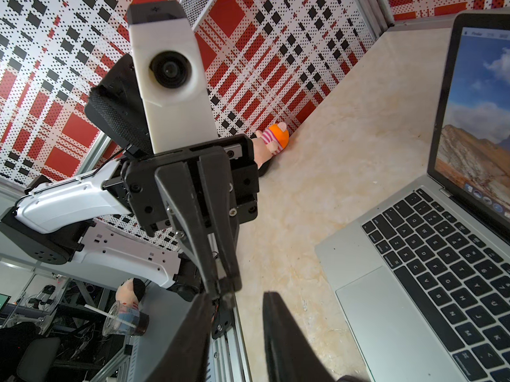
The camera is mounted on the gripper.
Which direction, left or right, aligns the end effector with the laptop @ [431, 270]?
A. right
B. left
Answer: A
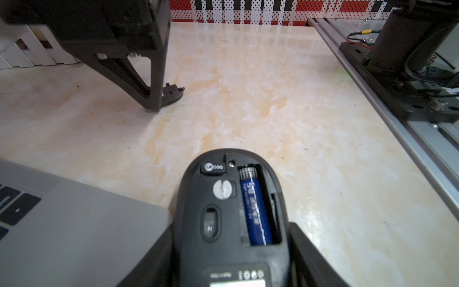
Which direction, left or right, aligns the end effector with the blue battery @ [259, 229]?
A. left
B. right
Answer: B
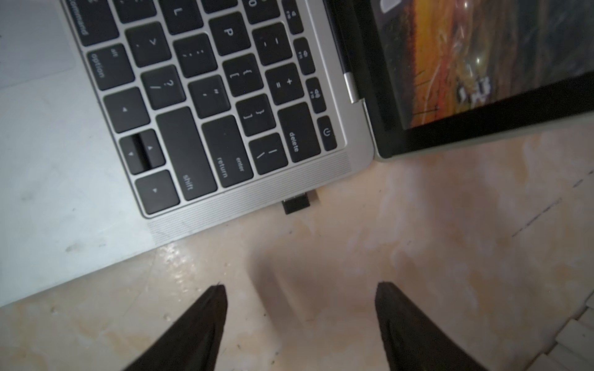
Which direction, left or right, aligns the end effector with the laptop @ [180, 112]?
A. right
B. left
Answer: B
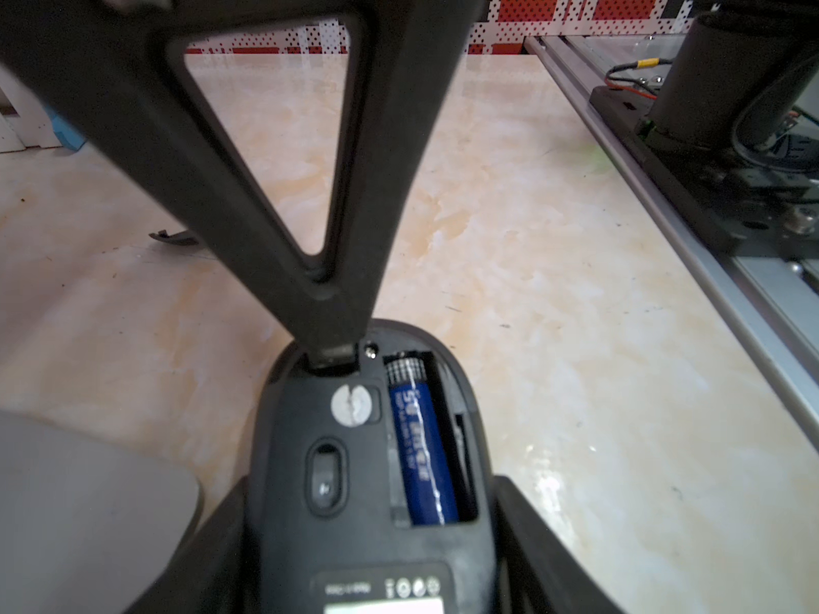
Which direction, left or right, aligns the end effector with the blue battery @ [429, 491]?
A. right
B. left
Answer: A
